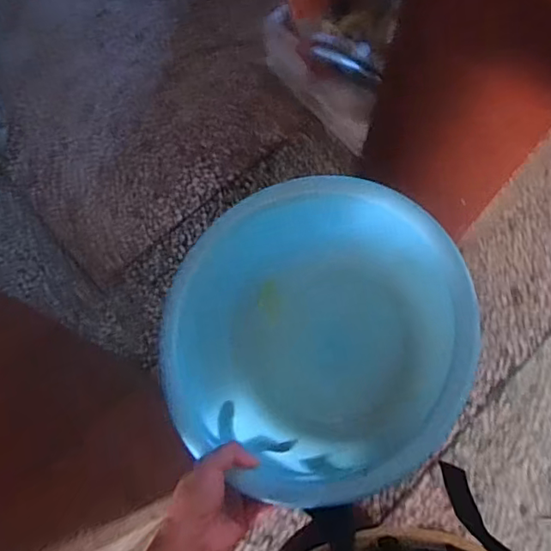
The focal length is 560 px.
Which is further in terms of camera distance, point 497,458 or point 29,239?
point 29,239

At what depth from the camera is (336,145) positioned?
1.53 m

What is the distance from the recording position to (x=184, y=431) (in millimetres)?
539

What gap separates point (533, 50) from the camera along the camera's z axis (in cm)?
79.7

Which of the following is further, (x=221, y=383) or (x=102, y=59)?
(x=102, y=59)

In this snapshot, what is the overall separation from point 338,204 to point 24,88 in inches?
54.48

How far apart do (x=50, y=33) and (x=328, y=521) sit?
1.57 meters

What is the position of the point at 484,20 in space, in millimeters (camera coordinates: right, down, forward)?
(318, -388, 809)

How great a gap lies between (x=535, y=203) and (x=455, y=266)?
112.4 cm

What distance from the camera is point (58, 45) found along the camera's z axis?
166.5cm

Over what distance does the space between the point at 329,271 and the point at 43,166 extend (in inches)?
47.11

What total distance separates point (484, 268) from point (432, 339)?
992mm

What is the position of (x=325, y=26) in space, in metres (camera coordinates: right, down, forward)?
(0.130, -0.646, 1.390)

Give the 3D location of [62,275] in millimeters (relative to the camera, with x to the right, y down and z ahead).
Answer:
(-543, -3, 1444)

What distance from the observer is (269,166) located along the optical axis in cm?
152.3

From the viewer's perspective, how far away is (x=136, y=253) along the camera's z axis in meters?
1.46

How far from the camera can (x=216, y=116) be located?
5.182 feet

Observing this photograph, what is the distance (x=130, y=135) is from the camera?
5.160ft

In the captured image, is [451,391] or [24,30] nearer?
[451,391]

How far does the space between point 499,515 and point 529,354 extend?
37.0 centimetres

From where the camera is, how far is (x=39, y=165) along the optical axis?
1541 millimetres

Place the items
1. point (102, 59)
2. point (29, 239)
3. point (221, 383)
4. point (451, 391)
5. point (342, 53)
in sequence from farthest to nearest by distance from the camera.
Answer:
point (102, 59), point (29, 239), point (342, 53), point (221, 383), point (451, 391)

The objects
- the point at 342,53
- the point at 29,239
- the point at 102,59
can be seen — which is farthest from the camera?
the point at 102,59
